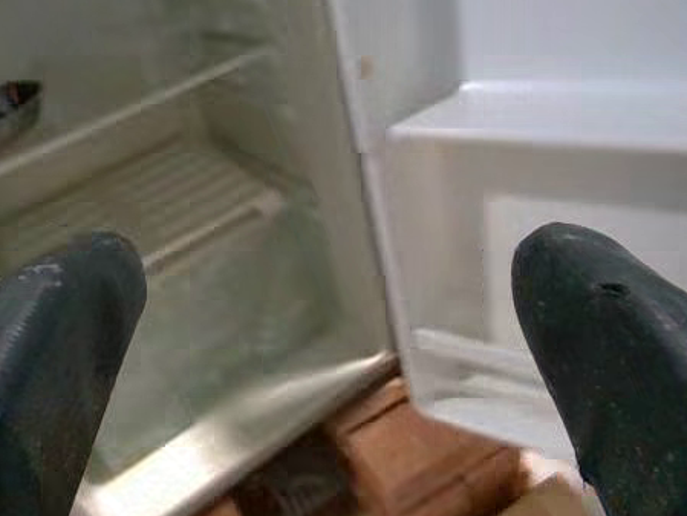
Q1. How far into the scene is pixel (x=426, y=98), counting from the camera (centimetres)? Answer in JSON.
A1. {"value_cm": 53.4}

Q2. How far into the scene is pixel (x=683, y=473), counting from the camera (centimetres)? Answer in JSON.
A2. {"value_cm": 6.9}

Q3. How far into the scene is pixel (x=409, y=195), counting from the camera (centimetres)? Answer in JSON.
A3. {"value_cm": 57.4}

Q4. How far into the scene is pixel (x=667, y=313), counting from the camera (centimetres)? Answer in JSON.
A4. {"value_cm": 7.1}

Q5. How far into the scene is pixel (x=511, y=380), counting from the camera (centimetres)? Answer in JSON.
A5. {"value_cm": 66.3}

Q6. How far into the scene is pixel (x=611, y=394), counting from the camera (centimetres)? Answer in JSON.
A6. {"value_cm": 8.0}

